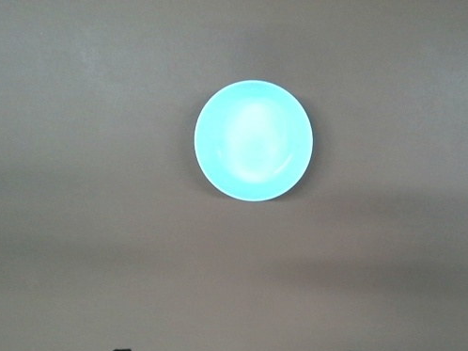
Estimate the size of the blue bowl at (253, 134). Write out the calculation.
Real size ≈ 12.2 cm
Edge pixels: (253, 80), (253, 200)
Size in pixels = 200 − 80 = 120 px
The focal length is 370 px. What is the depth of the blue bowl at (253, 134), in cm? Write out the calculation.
Distance = focal length × real size ÷ size in pixels = 370 × 12.2 ÷ 120 = 37.6 cm
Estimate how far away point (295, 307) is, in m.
0.460
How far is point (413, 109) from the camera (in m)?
0.394
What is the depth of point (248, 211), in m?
0.429
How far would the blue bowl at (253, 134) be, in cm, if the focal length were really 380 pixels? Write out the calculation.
Distance = focal length × real size ÷ size in pixels = 380 × 12.2 ÷ 120 = 38.6 cm
